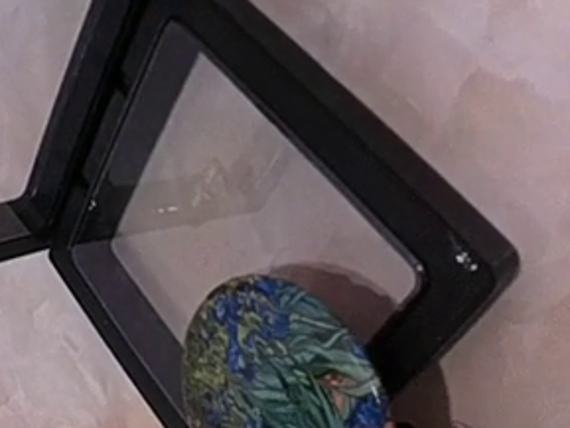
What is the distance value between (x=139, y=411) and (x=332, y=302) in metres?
0.065

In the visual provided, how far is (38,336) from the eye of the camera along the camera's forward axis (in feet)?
0.560

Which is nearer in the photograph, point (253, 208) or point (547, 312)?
point (547, 312)

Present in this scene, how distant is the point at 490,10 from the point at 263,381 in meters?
0.057

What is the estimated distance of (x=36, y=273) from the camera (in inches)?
6.51

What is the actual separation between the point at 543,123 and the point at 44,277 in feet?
0.409

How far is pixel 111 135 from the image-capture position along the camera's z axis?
11.9 centimetres

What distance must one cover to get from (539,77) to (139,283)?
0.082 metres

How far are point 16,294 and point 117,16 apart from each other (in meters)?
0.097

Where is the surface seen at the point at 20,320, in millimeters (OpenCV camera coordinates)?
(-69, 30, 175)

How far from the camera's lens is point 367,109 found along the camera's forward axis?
9.5cm

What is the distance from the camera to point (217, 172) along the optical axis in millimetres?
112

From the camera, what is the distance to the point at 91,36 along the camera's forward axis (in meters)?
0.111

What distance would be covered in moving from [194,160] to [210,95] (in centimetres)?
1.2

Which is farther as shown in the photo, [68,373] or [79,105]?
[68,373]

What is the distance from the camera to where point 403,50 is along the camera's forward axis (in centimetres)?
9.1

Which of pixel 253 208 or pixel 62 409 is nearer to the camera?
pixel 253 208

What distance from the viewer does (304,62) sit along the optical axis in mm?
97

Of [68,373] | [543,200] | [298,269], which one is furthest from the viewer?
[68,373]

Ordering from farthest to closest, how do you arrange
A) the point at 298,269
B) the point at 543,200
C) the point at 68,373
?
the point at 68,373, the point at 298,269, the point at 543,200

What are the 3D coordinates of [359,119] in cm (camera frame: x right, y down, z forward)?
(1.0, -1.3, 9.2)

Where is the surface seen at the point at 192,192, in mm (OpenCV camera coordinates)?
(-16, -4, 117)

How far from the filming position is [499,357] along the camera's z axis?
0.295ft
